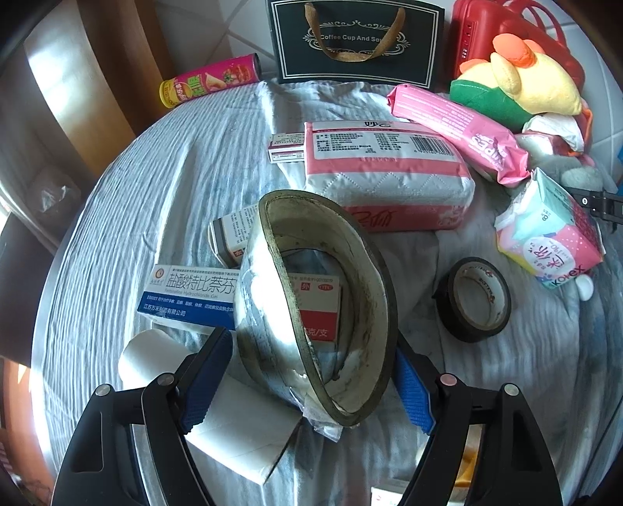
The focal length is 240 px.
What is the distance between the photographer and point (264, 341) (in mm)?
99

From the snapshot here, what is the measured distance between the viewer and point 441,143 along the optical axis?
139mm

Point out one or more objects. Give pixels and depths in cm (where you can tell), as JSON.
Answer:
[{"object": "large silver tape roll", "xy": [315, 304], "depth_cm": 12.3}, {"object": "dark gift bag", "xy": [354, 39]}, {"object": "black tape roll", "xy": [477, 300], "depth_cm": 13.4}]

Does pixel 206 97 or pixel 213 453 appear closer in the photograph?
pixel 213 453

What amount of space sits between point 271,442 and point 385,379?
54 millimetres

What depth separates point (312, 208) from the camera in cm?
11.8

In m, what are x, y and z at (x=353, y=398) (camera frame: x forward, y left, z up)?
(0.089, -0.020, -0.056)

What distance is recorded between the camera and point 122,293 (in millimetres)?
165

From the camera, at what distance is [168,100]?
33.6cm

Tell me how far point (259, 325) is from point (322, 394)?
4.0 cm

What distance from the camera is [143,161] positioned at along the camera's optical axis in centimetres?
26.5

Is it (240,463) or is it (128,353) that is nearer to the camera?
(240,463)

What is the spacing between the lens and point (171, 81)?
31.2 centimetres

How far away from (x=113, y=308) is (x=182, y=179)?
15.1 cm

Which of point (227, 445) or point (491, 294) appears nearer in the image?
point (227, 445)

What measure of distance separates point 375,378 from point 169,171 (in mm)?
294

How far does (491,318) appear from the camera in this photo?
0.122 meters

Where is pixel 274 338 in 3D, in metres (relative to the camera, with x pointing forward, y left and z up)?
(0.094, 0.013, -0.030)
